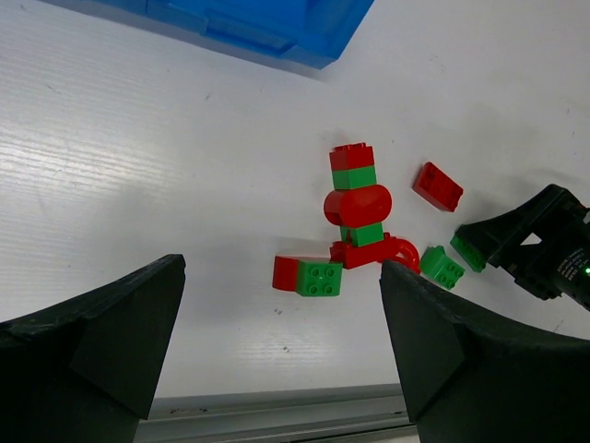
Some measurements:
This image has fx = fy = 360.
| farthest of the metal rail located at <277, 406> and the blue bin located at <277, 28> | The metal rail |
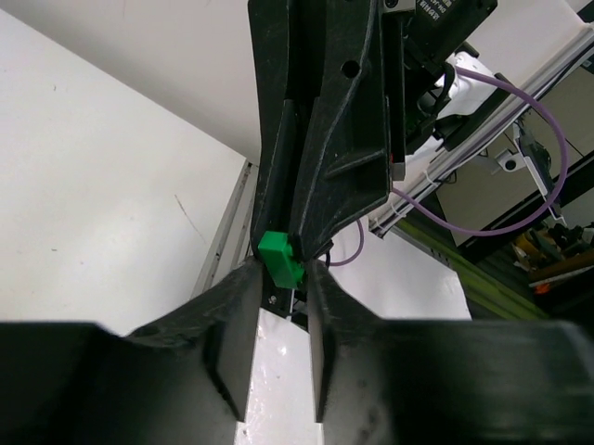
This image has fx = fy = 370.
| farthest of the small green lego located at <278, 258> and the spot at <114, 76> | The spot at <114, 76> |
